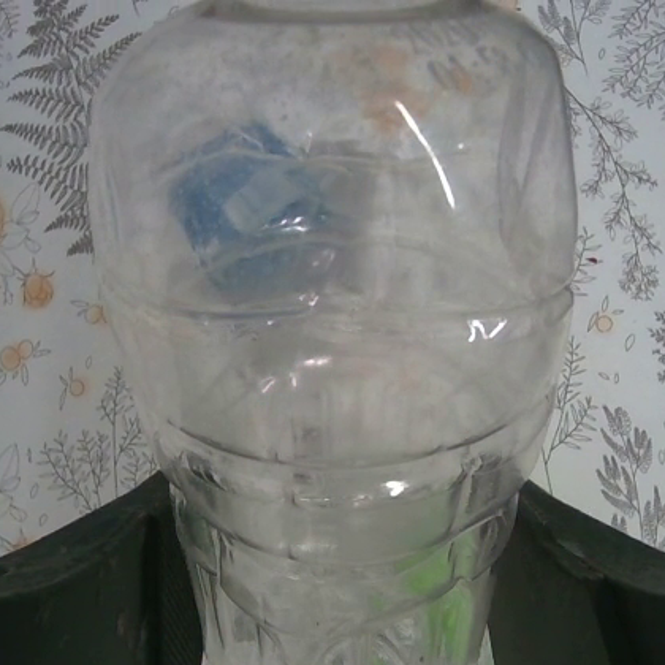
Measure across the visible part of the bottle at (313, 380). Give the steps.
Physical span ≈ 20.7 cm
Edge pixels: (130, 380), (553, 380)
Apparent span = 553 - 130 = 423 px
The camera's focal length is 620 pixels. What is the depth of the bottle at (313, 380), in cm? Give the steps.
Distance from the camera = focal length × physical span / apparent span = 620 × 20.7 / 423 = 30.3 cm
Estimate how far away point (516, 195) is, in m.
0.296
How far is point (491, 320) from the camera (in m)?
0.291
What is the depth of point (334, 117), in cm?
30.6
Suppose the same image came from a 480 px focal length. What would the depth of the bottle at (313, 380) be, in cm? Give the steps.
Distance from the camera = focal length × physical span / apparent span = 480 × 20.7 / 423 = 23.5 cm
